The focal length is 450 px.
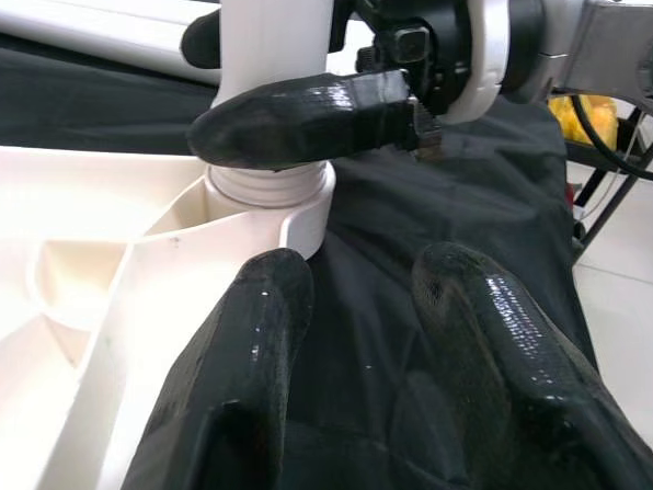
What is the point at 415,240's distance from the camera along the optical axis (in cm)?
23.9

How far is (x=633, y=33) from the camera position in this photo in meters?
0.18

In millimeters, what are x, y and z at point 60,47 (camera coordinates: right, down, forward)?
(-194, -144, 319)

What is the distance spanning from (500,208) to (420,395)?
0.462 feet

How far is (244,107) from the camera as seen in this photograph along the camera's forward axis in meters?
0.14

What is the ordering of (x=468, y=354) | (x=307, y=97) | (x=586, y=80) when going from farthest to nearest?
(x=586, y=80) → (x=307, y=97) → (x=468, y=354)

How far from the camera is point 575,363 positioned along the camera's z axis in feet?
0.20

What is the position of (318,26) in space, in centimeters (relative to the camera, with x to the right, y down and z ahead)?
(-0.3, -7.2, 14.6)

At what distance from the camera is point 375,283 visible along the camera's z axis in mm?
213

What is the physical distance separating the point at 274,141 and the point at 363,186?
0.13 metres

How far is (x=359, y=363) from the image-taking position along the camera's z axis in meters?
0.18

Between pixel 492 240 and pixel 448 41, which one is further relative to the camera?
pixel 492 240

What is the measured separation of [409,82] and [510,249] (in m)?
0.12

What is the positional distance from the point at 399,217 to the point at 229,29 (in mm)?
139

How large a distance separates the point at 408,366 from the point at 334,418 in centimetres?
3.8

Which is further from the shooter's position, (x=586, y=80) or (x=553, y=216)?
(x=553, y=216)

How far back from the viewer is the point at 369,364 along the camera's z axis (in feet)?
0.59

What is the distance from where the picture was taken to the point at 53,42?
31.4 cm

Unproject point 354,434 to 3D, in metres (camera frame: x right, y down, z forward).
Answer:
(0.010, 0.067, 0.158)

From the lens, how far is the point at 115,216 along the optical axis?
192 mm

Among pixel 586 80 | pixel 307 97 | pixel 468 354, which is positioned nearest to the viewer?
pixel 468 354

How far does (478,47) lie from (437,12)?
0.02 meters
